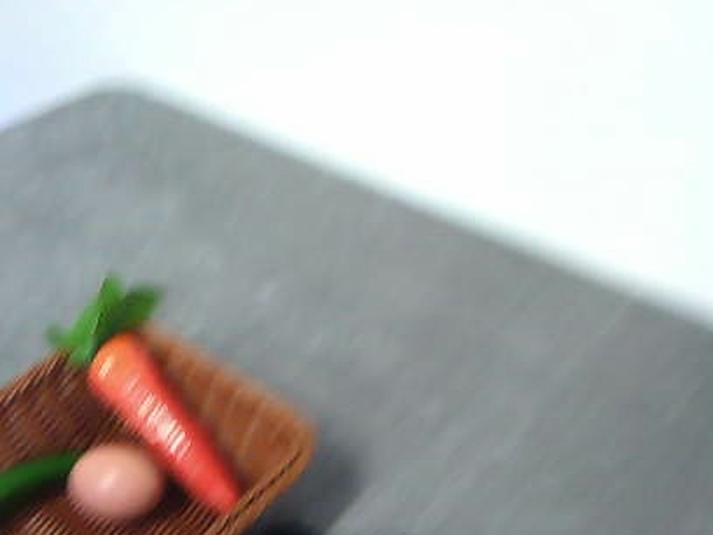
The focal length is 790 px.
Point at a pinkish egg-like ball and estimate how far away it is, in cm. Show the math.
Location: (116, 481)
Edges: (69, 483), (165, 483)
Size in the image = 165 - 69 = 96 px
Physical size: about 5.8 cm
Distance from the camera = focal length * physical size / size in the image = 790 * 5.8 / 96 = 47.7 cm
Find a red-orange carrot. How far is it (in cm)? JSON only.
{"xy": [128, 380], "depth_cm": 50.8}
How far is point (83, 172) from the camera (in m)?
0.850
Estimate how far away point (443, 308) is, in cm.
69.4
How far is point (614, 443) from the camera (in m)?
0.581
